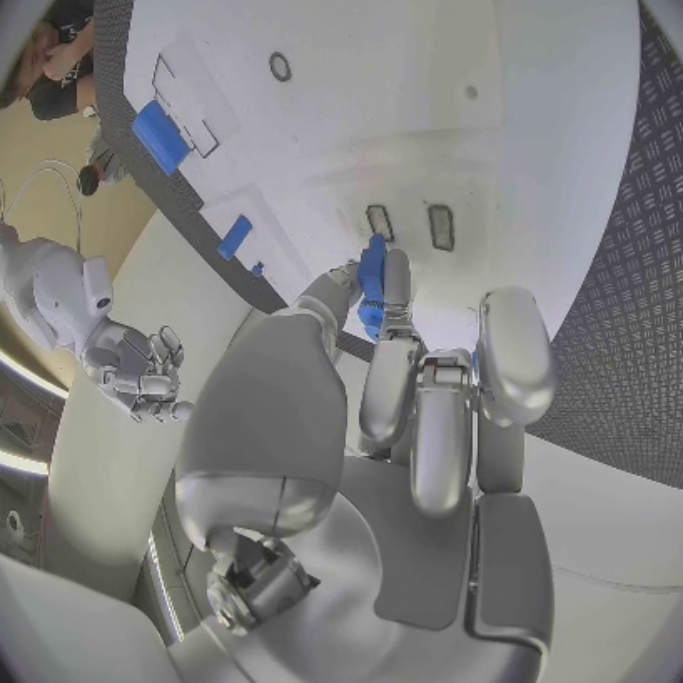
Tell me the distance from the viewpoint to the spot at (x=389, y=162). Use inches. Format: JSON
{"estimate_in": 3.7}

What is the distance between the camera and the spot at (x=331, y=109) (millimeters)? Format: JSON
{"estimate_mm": 81}

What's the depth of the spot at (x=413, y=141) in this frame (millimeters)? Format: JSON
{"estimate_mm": 80}

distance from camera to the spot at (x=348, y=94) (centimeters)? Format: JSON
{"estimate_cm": 7.1}

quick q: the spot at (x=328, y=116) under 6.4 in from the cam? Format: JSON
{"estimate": true}

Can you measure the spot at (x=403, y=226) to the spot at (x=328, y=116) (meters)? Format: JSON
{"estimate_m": 0.061}

